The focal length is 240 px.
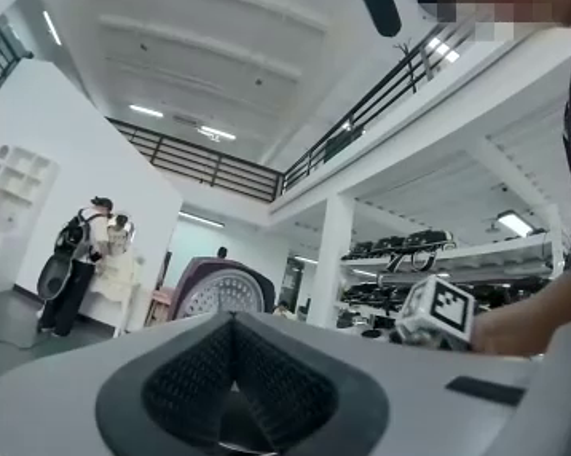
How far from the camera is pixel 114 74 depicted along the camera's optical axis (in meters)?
5.305

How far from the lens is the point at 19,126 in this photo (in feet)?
6.699

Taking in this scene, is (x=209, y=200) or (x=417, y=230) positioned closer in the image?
(x=417, y=230)

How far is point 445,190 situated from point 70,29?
26.132 ft

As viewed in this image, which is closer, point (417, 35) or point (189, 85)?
point (417, 35)

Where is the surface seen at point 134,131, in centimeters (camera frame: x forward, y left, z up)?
(442.8, 333.6, 215.9)

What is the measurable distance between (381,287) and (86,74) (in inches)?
320.63

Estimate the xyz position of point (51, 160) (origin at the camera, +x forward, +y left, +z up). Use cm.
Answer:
(224.4, 317.0, 86.6)

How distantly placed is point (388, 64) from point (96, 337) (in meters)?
6.997

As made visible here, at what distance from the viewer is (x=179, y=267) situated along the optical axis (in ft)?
17.570

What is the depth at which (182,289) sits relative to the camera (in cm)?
43.2

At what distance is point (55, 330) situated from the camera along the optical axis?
1.685 metres

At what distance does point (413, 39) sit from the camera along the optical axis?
4011 mm

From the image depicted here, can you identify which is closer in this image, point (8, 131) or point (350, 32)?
point (8, 131)

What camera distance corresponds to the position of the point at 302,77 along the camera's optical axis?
546.8cm

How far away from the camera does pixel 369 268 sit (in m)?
2.314

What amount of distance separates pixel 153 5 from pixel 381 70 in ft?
17.909

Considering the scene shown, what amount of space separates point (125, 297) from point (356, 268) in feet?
8.237

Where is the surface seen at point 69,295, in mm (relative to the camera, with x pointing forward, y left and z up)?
(1810, 2112, -779)

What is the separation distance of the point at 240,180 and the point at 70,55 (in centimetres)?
545.2

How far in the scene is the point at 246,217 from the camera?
16.204 ft
